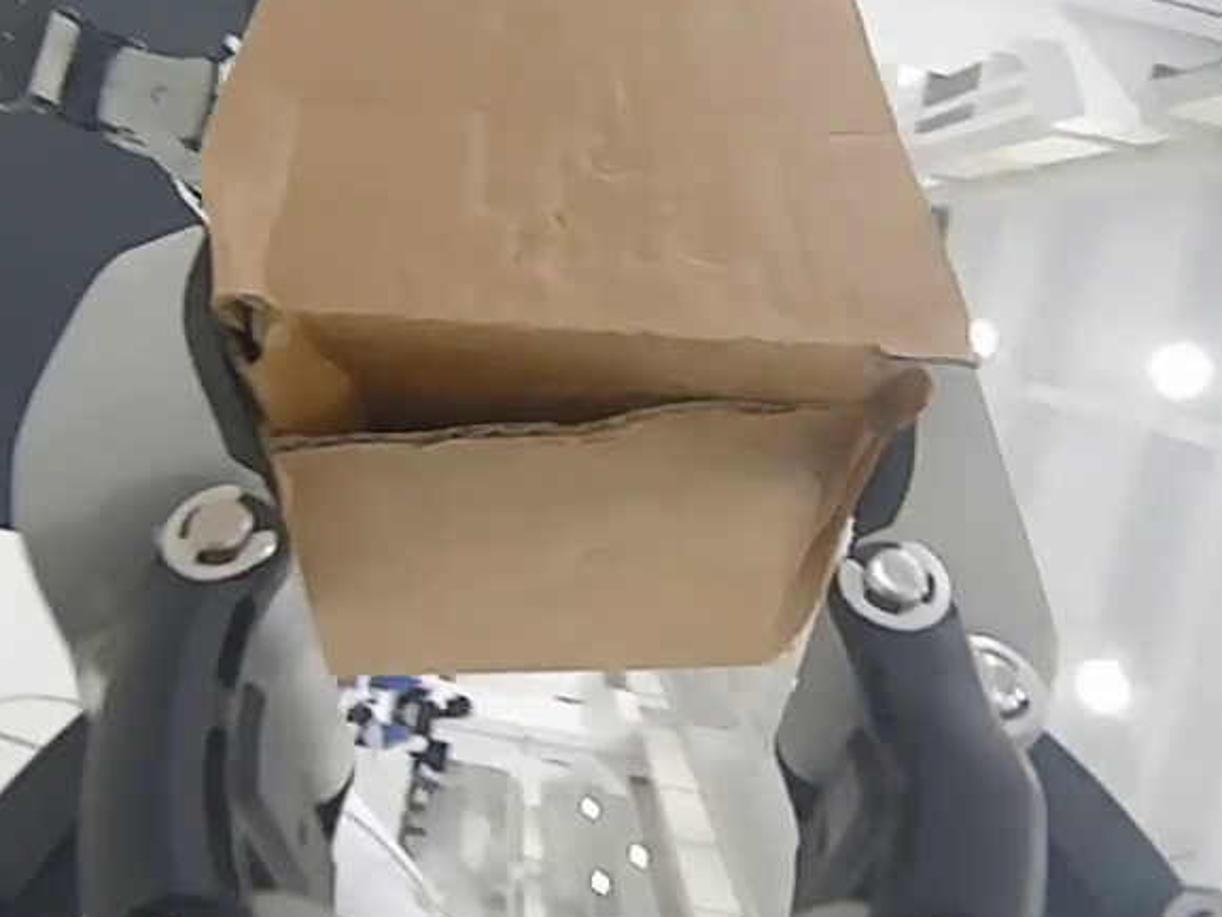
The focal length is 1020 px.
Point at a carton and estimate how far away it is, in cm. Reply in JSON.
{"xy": [575, 200], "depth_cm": 10.5}
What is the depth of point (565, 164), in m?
0.109
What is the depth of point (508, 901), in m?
8.379
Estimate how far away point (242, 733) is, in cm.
7.8
